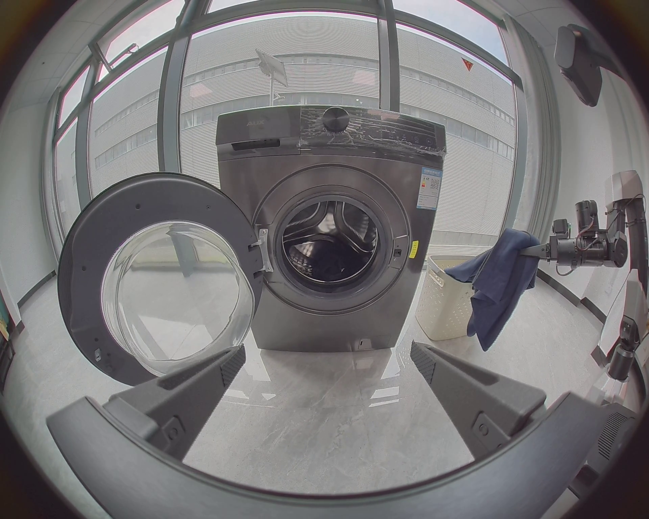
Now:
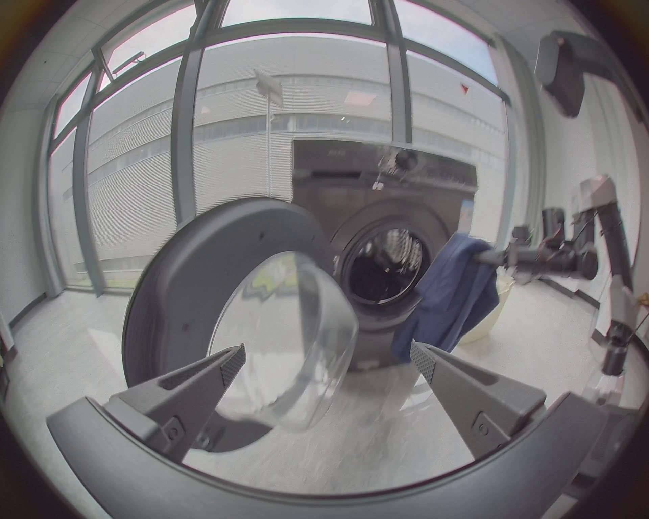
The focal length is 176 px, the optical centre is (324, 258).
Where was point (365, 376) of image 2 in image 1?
[316, 358]
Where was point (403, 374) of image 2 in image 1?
[360, 362]
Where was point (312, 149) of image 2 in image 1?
[233, 121]
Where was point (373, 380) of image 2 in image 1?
[323, 364]
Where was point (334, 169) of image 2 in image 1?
[253, 138]
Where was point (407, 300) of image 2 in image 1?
[358, 282]
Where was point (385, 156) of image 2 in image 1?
[310, 118]
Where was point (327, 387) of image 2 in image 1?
hidden
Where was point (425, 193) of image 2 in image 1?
[365, 156]
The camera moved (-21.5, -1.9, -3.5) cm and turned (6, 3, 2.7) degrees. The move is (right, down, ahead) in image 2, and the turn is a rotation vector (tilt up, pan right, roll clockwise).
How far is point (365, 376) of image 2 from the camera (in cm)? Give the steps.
Match in image 1: (316, 358)
Lens distortion: too large to triangulate
Estimated depth ≈ 65.2 cm
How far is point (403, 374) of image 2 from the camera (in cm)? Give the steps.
Match in image 1: (360, 362)
Lens distortion: too large to triangulate
Estimated depth ≈ 64.0 cm
